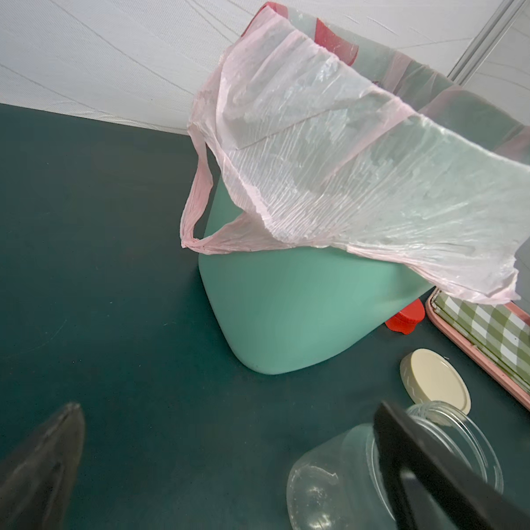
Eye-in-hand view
- how much do we shift the wrist sideways to center the fingers on the empty jar located at (327, 486)
- right 88 millimeters
- How far ahead, along the approach direction, is the empty jar located at (327, 486) from the gripper fingers?
- 86 millimeters
- From the gripper's perspective, how far above or below its aim is the empty jar located at (327, 486)?
- down 201 millimeters
